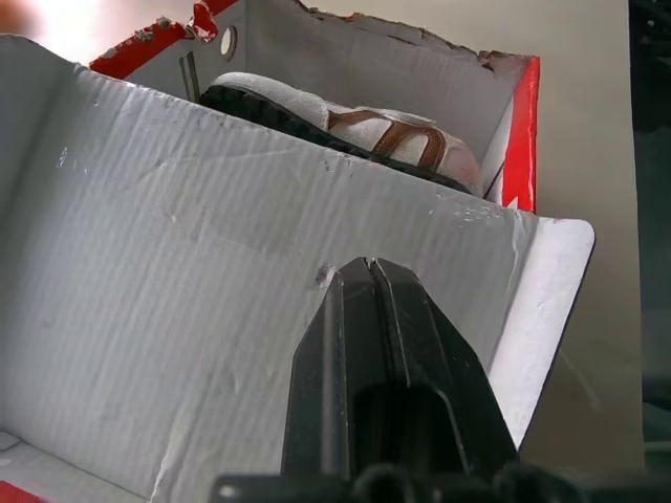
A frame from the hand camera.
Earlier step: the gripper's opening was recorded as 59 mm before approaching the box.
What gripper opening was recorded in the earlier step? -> The recorded gripper opening was 59 mm.
what is distance of the point located at (346, 126) to the camera
Measure in cm. -> 16.6 centimetres.
In this picture, how far from the camera is the spot at (154, 284) (cm)? -> 13.3 centimetres.
How far is the spot at (283, 379) from me, looking through this camera (cm)? -> 12.8 centimetres.
Along the optical axis, what's the offset from the shoebox located at (210, 314) to the spot at (642, 352) (cm)? -> 8.4 centimetres.
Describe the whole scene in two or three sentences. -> An open cardboard box with a pale inside and worn red edges sits on a light beige surface. A light-coloured shoe with brown stripes and a dark sole is partly visible inside, behind the raised lid. A black gripper reaches in from the bottom of the view.
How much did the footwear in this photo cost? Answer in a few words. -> Can't tell from the photo.
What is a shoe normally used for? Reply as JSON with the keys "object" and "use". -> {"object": "shoe", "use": "worn on the foot to protect it when walking"}
